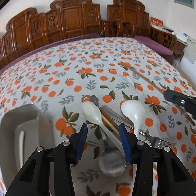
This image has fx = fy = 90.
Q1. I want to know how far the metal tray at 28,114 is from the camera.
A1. 15.6 centimeters

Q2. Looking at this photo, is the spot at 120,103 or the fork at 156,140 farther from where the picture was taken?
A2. the spot at 120,103

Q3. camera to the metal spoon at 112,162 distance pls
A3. 12.5 centimeters

